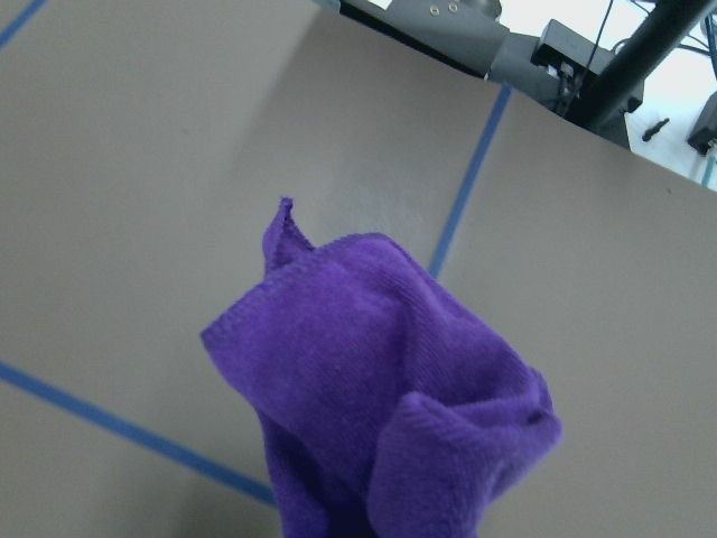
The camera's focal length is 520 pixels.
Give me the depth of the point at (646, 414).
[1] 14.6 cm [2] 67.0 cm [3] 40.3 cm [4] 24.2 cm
[3] 40.3 cm

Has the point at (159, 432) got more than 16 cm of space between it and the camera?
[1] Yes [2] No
[1] Yes

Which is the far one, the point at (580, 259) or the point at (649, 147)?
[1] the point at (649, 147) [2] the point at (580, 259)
[1] the point at (649, 147)

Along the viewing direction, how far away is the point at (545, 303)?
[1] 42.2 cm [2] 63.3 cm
[1] 42.2 cm

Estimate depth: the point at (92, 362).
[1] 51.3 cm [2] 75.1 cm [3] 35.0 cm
[3] 35.0 cm

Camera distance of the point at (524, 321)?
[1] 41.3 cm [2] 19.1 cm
[1] 41.3 cm

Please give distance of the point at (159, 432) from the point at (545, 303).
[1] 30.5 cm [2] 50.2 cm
[1] 30.5 cm

